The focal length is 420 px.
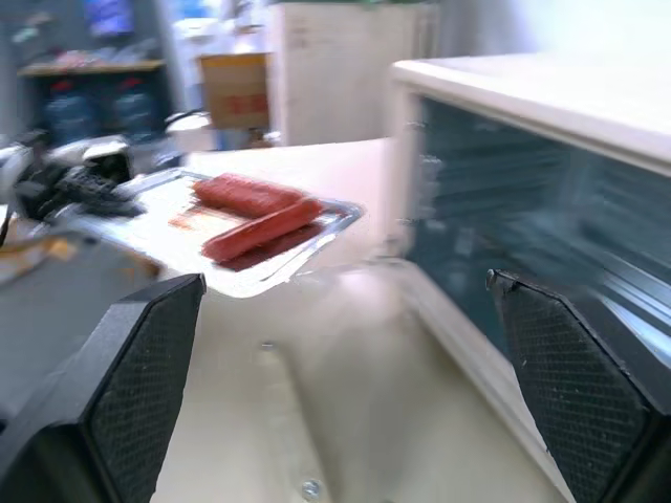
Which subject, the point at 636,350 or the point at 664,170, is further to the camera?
the point at 664,170

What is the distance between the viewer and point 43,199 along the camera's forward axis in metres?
0.36

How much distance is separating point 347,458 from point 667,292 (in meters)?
0.27

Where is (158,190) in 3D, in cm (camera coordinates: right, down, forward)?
(-18.1, -6.4, 43.5)

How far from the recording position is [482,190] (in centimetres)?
35.9

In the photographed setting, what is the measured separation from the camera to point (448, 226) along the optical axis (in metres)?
0.36

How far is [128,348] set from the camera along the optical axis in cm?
6.6

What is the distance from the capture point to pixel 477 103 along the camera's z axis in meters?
0.24

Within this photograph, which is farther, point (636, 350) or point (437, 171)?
point (437, 171)

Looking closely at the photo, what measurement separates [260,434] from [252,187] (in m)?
0.22

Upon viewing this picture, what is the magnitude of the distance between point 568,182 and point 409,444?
27.8 cm

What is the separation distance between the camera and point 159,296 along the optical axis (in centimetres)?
8.1

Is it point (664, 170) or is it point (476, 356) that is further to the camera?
point (476, 356)

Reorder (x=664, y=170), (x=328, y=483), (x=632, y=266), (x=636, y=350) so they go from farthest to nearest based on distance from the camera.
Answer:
1. (x=632, y=266)
2. (x=328, y=483)
3. (x=664, y=170)
4. (x=636, y=350)

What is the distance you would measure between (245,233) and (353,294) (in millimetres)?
134

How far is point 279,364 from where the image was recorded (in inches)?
12.59

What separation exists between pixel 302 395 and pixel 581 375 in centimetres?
24.5

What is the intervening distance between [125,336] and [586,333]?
3.05 inches

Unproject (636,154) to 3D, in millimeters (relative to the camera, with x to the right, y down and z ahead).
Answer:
(122, -38, 162)

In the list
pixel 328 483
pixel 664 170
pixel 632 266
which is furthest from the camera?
pixel 632 266

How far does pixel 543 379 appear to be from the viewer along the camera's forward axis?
8.1 centimetres

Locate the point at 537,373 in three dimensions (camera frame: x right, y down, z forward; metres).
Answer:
(0.042, 0.025, 0.084)

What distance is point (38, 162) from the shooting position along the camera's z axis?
369 millimetres
